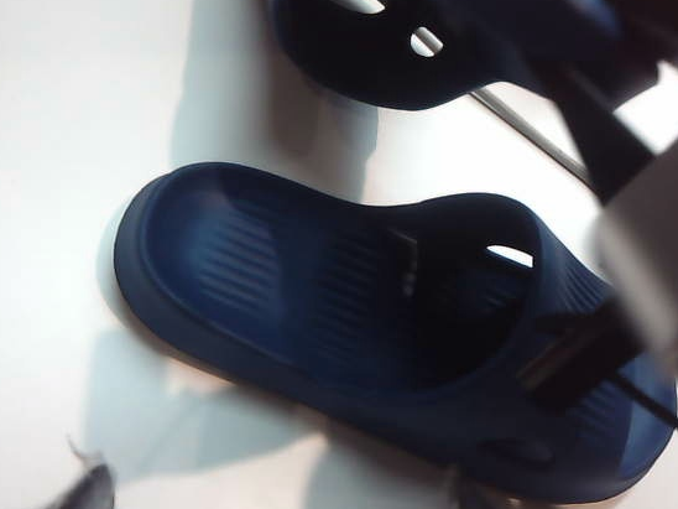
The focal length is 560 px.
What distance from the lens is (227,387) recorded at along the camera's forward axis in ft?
0.753

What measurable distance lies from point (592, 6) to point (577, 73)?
0.017m

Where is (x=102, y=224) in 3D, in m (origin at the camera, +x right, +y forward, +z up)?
(-0.102, 0.241, 0.013)

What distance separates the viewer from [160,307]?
21.2 cm

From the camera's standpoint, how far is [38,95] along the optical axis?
0.849ft

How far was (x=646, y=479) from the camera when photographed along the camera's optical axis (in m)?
0.293

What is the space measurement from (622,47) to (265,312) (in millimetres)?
150

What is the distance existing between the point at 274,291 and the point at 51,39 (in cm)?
17.3

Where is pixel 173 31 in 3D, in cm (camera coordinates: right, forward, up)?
(-9.1, 31.2, 12.3)

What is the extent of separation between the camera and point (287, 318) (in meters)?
0.228

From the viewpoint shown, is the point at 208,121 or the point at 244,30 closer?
the point at 208,121

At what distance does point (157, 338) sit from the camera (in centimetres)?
22.7

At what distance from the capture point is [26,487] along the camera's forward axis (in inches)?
7.32

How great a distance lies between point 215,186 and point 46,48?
118 millimetres

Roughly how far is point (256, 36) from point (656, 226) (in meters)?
0.268

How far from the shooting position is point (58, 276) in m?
0.223

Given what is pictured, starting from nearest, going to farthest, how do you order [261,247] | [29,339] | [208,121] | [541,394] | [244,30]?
[541,394]
[29,339]
[261,247]
[208,121]
[244,30]

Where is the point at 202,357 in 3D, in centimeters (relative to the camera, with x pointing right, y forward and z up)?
(-5.4, 22.2, -4.1)

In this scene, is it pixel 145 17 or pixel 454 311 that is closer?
pixel 454 311

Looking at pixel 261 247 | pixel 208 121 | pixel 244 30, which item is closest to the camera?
pixel 261 247

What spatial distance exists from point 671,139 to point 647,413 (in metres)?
0.294

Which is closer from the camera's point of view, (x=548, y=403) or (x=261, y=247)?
(x=548, y=403)

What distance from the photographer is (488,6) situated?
6.16 inches
